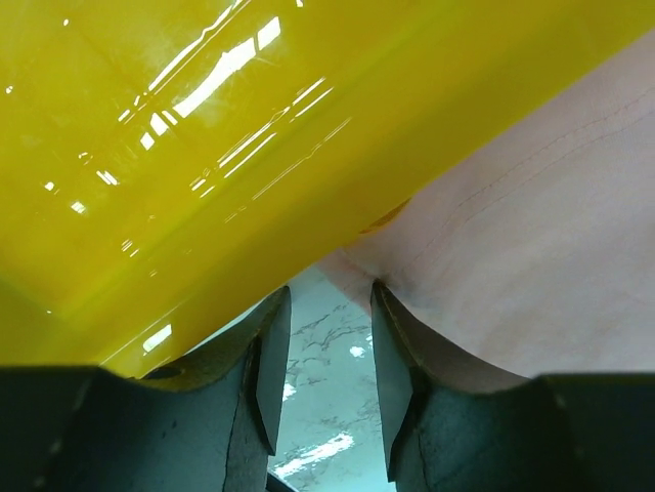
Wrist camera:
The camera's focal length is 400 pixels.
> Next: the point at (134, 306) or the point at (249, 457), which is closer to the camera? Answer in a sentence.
The nearer one is the point at (249, 457).
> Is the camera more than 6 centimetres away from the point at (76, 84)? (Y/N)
Y
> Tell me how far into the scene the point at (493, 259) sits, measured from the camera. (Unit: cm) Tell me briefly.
14.6 centimetres or so.
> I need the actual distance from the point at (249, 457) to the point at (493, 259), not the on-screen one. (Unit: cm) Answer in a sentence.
That's roughly 10.6 centimetres.
